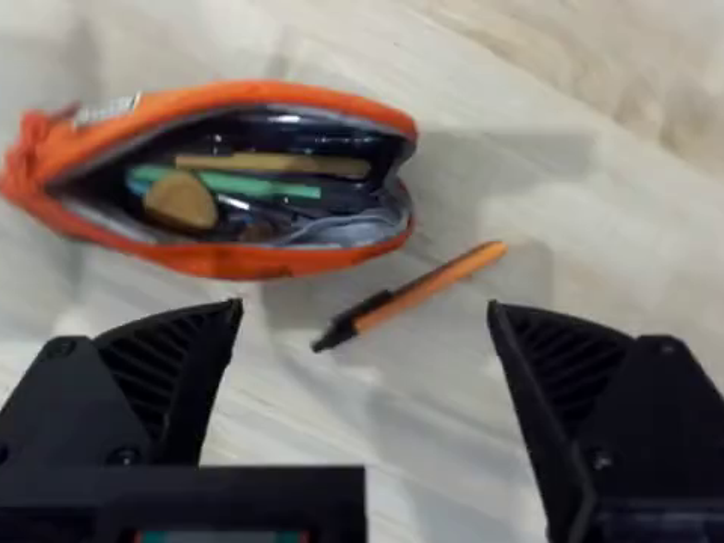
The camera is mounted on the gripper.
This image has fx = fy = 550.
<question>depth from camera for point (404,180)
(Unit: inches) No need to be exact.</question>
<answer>14 in</answer>
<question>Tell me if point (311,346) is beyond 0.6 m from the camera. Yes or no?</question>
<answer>no</answer>
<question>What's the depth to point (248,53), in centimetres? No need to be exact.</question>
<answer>34 cm</answer>
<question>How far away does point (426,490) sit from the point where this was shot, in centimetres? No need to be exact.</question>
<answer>40 cm</answer>
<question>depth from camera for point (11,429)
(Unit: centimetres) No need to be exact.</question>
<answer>12 cm</answer>
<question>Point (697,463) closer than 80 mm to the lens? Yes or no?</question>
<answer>no</answer>
